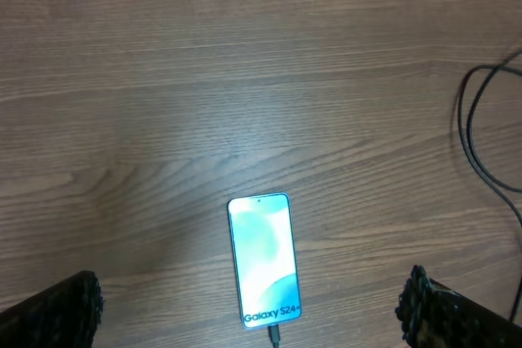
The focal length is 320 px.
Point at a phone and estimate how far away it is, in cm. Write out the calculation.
Position in the image: (261, 228)
Edges: (257, 196), (273, 325)
Size in pixels = √((273 − 257)² + (325 − 196)²) = 130 px
Actual size ≈ 15.9 cm
Depth = focal length × actual size / size in pixels = 320 × 15.9 / 130 = 39.1 cm
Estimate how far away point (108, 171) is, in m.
0.362
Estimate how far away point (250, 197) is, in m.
0.389
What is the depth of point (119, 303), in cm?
36.2
